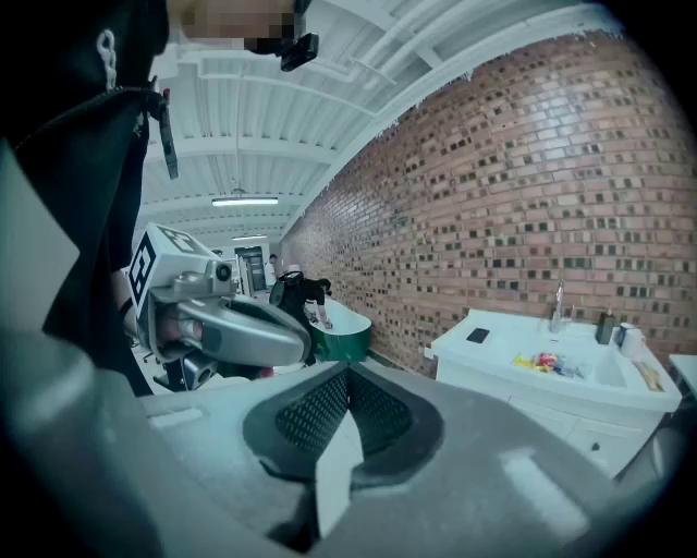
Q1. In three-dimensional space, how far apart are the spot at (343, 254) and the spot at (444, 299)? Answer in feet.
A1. 4.6 feet

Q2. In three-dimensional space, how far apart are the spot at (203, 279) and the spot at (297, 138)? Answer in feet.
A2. 8.0 feet

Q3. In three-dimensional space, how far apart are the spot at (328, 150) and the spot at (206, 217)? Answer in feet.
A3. 11.6 feet

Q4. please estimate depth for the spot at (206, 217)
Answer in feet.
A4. 10.4 feet

